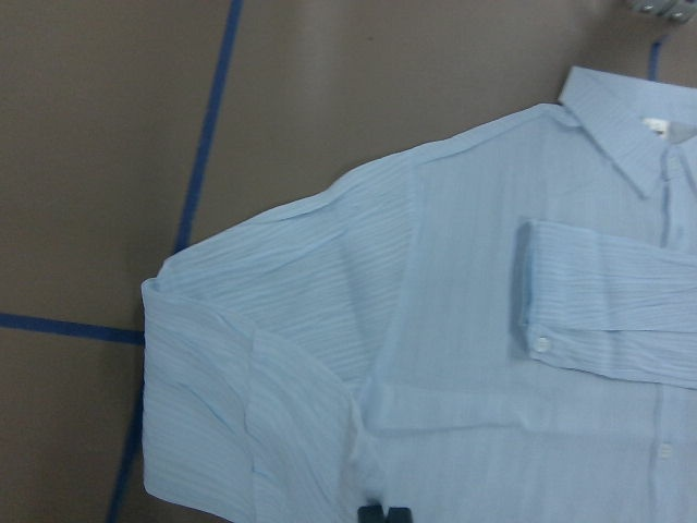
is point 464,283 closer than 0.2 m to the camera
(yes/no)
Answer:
No.
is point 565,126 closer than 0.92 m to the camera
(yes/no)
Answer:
Yes.
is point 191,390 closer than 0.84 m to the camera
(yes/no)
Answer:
Yes.
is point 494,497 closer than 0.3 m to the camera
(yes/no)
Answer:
No.
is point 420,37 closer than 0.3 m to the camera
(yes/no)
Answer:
No.
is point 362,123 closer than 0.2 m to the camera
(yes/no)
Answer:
No.
